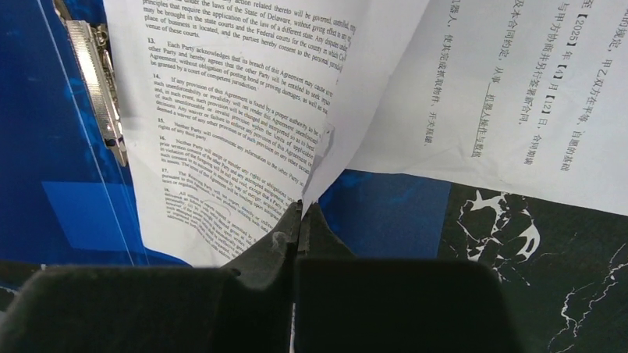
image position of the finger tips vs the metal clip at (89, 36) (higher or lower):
lower
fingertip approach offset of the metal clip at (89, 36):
0.097 m
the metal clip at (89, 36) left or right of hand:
left
